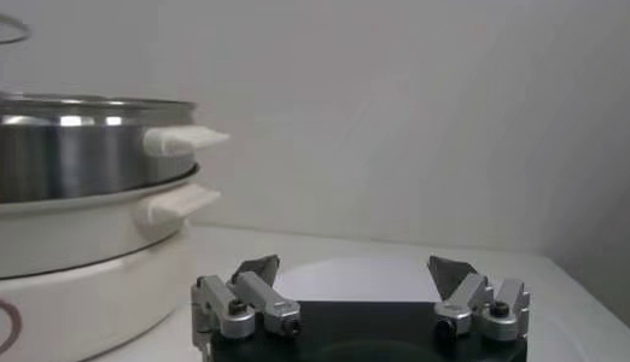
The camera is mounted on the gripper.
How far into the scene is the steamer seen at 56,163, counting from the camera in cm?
approximately 30.1 cm
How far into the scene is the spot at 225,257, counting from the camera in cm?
approximately 57.9 cm
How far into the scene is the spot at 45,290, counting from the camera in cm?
approximately 31.3 cm
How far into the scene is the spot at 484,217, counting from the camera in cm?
approximately 64.1 cm
